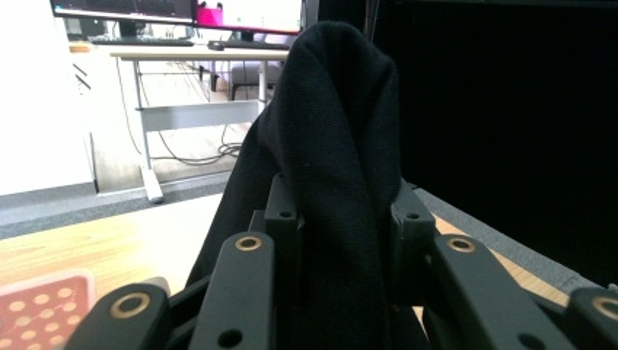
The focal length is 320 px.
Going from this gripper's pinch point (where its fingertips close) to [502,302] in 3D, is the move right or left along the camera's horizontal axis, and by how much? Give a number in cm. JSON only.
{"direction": "right", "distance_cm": 2.4}

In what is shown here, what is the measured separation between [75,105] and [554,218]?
6.884 ft

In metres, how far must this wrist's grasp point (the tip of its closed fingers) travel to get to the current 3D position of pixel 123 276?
0.367

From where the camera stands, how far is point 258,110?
2141 millimetres

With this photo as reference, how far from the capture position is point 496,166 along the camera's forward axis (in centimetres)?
120.1

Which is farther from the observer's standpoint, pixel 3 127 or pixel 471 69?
pixel 3 127

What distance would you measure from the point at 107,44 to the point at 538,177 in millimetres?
1874

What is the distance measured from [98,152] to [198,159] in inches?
25.01

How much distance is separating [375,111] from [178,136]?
2590mm

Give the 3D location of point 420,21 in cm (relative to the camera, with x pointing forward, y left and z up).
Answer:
(133.8, -47.5, 65.6)

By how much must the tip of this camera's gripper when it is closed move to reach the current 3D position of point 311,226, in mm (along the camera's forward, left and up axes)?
(-32, 9, -6)

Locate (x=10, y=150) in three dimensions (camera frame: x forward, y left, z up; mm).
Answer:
(1466, 1390, 114)

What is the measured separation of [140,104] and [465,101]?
163.8 cm

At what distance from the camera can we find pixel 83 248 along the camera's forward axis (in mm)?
409

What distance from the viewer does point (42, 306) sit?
261 mm

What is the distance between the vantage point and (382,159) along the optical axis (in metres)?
0.090

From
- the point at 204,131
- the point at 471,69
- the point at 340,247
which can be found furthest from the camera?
the point at 204,131

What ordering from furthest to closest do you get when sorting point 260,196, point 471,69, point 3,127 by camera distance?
point 3,127 → point 471,69 → point 260,196

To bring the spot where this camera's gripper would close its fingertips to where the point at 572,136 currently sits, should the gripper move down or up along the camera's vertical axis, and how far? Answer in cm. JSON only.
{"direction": "up", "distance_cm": 13.0}

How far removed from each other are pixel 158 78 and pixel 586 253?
2166 mm

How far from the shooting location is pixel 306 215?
0.267 ft

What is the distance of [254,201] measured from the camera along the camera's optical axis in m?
0.120

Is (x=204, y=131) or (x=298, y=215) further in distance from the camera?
(x=204, y=131)

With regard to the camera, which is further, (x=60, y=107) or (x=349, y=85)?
(x=60, y=107)

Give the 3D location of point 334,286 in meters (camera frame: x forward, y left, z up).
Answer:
(0.079, -0.006, -0.028)

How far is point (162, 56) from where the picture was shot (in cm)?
140.5

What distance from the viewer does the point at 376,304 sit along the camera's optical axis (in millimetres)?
77
